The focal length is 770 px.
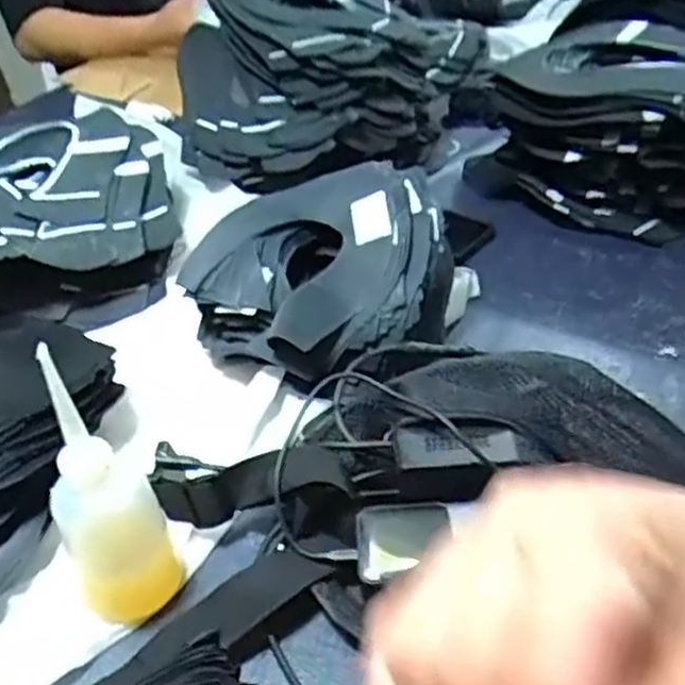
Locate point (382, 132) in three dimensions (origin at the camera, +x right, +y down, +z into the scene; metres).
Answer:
(0.044, -0.233, 0.868)

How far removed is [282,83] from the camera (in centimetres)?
85.9

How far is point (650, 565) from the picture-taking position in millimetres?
151

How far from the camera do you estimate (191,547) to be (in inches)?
20.62

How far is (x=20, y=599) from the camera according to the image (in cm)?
48.8

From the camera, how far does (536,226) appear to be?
82.8cm

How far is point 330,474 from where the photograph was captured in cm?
48.9

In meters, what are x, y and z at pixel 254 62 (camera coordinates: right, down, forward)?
(-0.100, -0.318, 0.889)

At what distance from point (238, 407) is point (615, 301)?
35.0 centimetres

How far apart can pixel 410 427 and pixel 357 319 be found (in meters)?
0.133

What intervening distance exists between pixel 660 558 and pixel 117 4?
1.528 meters

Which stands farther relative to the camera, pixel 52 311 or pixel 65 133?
pixel 65 133

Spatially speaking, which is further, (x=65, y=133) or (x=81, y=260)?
(x=65, y=133)

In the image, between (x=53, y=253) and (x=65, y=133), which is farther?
(x=65, y=133)

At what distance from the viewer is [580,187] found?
794 mm

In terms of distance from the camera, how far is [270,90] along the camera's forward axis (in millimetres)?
871

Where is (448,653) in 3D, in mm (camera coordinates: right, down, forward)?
(21, 61, 151)

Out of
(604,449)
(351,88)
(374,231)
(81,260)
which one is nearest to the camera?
(604,449)

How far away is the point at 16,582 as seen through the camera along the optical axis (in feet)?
1.614

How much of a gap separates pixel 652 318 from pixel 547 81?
0.829 feet

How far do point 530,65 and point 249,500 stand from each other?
52.9 cm

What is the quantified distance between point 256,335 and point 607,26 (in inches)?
21.14

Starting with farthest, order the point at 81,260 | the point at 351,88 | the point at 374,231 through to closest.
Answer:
the point at 351,88, the point at 81,260, the point at 374,231
